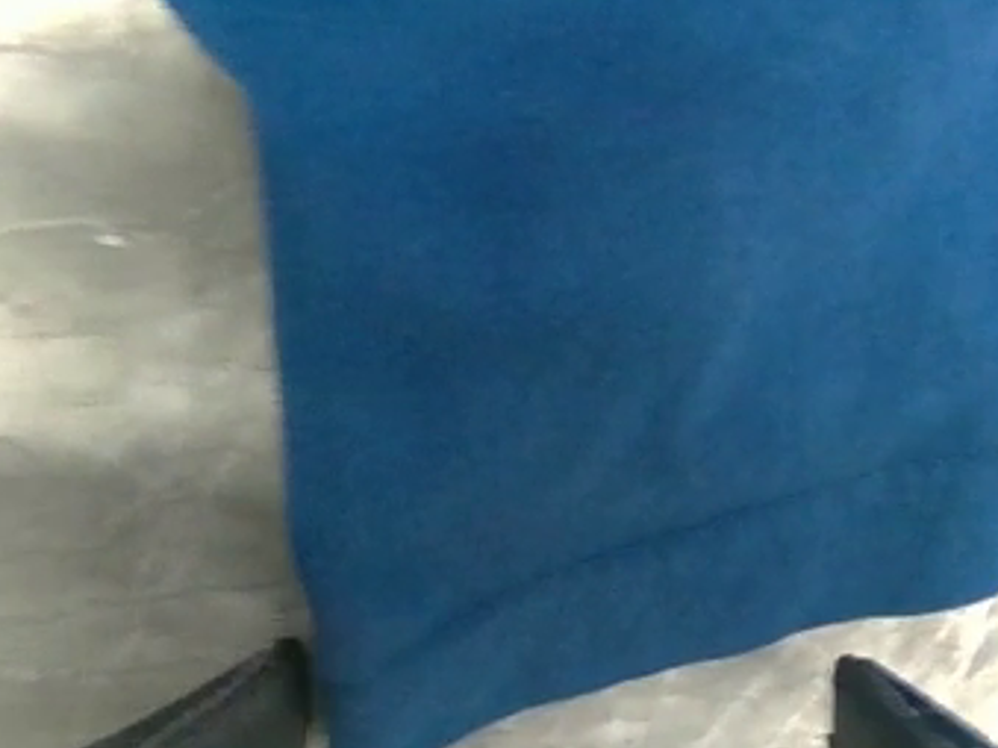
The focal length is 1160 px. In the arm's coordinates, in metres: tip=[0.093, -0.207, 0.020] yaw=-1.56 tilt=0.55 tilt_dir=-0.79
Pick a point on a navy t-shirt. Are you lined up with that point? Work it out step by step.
Navy t-shirt: pixel (805, 219)
Spot straight below the gripper: (531, 624)
Gap right in the image ≈ 0.038 m
Gap up in the image ≈ 0.053 m
Image right, in the arm's axes = (cos(yaw), sin(yaw)) = (cos(-1.56), sin(-1.56)) = (0.011, -1.000)
Image up, in the arm's axes = (-sin(yaw), cos(yaw)) = (1.000, 0.011)
Move = gap right * image right + gap up * image up = 0.038 * (0.011, -1.000) + 0.053 * (1.000, 0.011) = (0.053, -0.037) m
Goal = tip + move = (0.093, -0.207) + (0.053, -0.037) = (0.146, -0.244) m
Length of the move = sqrt(0.053^2 + (-0.037)^2) = 0.065 m
Lined up (within 0.02 m)? 0.065 >= 0.02, so no
